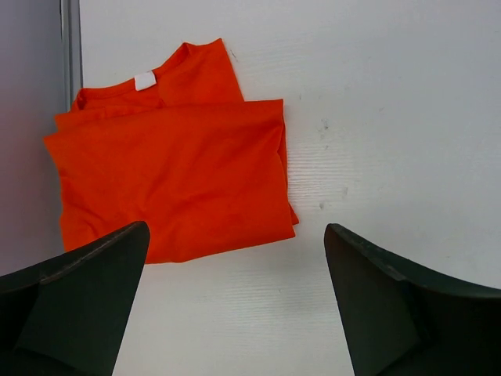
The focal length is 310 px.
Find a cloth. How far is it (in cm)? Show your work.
Location: (178, 156)
Edge pixels: (60, 175), (284, 133)
Span in the image = sqrt((284 - 60)^2 + (175 - 133)^2) = 228 px
Physical span ≈ 24.6 cm
Depth = focal length * physical span / span in the image = 310 * 24.6 / 228 = 33.4 cm
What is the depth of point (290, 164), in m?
0.334
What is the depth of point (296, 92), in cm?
33.6
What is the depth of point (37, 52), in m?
0.367
